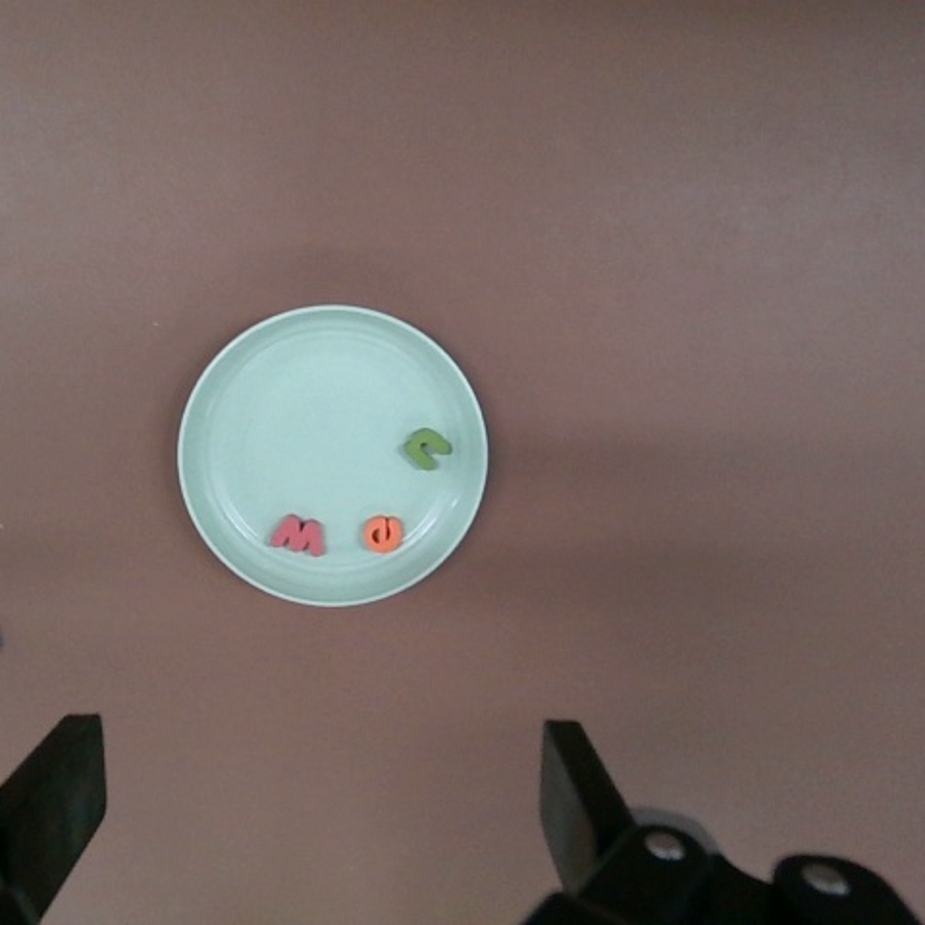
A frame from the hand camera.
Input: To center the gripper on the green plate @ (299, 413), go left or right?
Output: left
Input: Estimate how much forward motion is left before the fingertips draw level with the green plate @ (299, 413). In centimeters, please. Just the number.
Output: 33.5
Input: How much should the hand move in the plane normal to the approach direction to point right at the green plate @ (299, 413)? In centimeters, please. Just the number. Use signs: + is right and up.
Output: [-3.8, 5.5]
